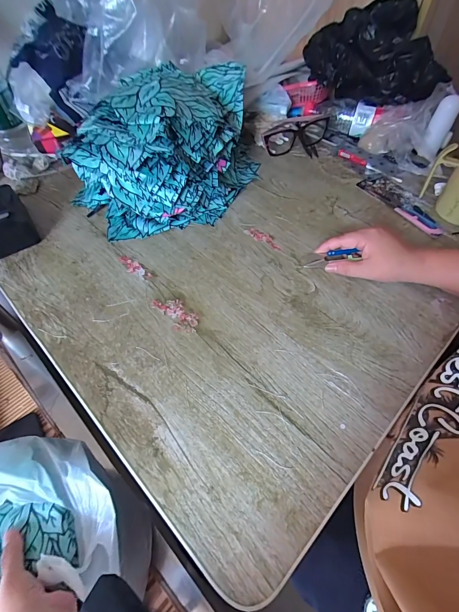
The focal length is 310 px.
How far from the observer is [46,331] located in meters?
0.381

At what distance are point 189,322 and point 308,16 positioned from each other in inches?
24.32

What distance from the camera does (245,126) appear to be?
2.064 feet

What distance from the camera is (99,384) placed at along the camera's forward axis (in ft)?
1.123

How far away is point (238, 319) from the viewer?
1.278 feet

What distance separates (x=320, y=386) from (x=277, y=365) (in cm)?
5.1

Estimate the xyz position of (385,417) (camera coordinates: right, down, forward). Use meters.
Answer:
(0.163, 0.116, 0.321)

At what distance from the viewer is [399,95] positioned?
0.578 metres

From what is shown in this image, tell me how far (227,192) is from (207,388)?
1.080 ft

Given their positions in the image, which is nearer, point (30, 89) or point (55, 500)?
point (55, 500)

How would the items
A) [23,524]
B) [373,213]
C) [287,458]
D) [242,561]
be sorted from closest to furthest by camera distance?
[242,561] < [287,458] < [23,524] < [373,213]

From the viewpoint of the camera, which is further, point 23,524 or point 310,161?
point 310,161

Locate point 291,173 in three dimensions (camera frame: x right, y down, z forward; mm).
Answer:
(116, -248, 577)

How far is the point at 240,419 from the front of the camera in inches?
12.62

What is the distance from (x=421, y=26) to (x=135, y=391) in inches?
32.14

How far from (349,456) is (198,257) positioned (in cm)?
30.7

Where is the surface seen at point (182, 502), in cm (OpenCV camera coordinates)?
(-4.2, 17.8, 28.0)

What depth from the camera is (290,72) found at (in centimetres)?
65.1

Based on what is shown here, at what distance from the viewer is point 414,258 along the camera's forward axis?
38.6 centimetres

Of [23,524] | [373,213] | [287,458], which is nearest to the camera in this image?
[287,458]

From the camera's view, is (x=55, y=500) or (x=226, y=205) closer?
(x=55, y=500)

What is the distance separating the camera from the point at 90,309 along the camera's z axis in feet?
1.311

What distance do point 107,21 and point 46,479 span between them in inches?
26.44
